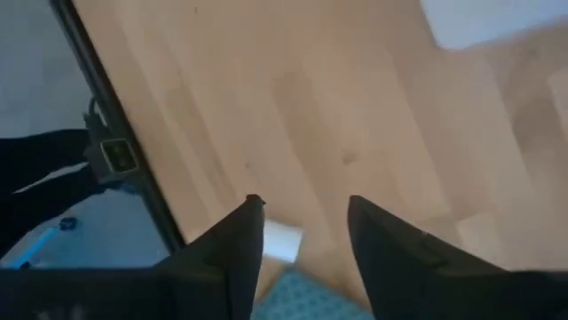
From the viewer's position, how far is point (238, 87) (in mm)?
349

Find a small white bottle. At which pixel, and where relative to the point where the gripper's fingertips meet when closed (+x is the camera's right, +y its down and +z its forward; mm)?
(282, 240), offset (-12, 74, 224)

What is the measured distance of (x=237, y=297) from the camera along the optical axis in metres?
0.06

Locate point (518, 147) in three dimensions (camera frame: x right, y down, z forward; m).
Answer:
(0.263, -0.015, 0.317)

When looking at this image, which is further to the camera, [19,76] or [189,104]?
[19,76]

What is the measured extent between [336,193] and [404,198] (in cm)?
8.0

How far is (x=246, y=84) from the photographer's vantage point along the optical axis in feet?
1.14

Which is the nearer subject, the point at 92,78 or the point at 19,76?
the point at 92,78

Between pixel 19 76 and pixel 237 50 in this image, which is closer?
pixel 237 50

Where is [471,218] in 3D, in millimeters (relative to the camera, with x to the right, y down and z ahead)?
(221, 68, 334)

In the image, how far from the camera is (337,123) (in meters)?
0.34

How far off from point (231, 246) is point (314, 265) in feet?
1.07

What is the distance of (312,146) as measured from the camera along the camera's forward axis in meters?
0.35

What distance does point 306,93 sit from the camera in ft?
1.11

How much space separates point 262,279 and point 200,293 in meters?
0.36

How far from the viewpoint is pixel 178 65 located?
13.99 inches

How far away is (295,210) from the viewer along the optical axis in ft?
1.18

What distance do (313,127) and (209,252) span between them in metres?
0.29
